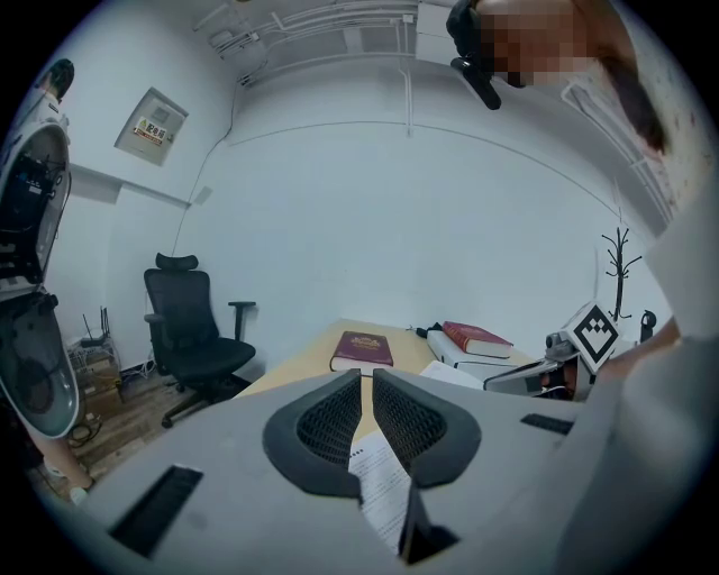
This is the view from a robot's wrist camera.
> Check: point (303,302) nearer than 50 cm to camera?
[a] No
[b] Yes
a
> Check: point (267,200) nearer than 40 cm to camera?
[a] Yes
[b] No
b
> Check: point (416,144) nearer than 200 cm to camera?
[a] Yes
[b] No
a
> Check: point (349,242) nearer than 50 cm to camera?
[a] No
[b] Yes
a
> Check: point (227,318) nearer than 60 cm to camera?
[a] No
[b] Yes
a
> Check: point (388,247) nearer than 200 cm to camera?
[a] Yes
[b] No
a
